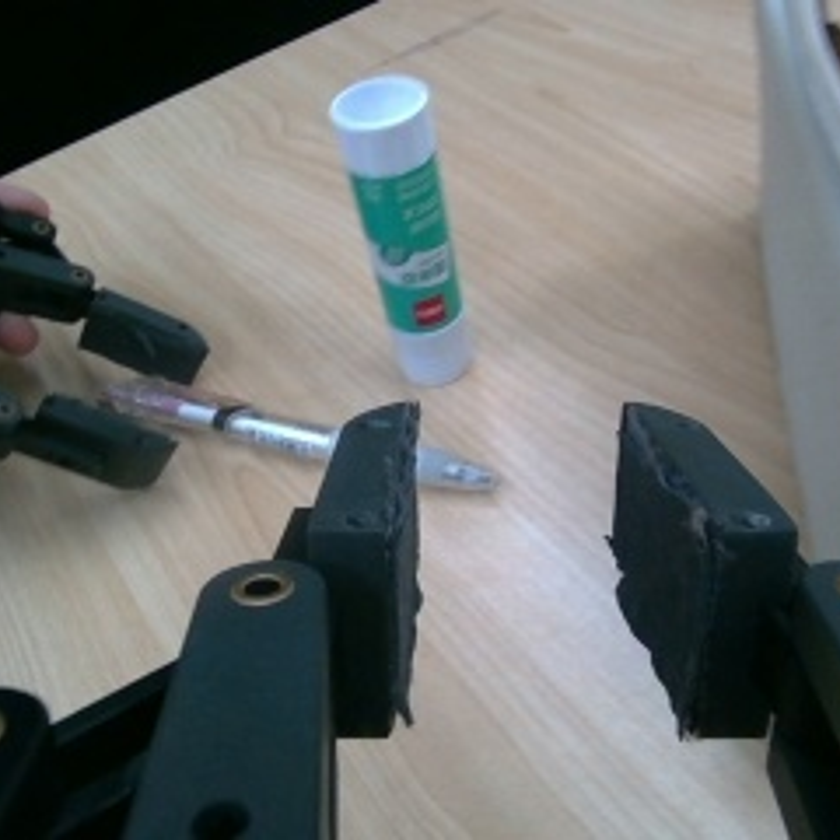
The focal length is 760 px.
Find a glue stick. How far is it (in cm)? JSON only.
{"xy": [407, 225], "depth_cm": 20.7}
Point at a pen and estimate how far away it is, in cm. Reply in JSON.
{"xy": [295, 432], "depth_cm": 24.2}
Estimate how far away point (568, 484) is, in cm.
22.5
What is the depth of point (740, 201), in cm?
29.7
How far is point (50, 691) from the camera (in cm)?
20.6
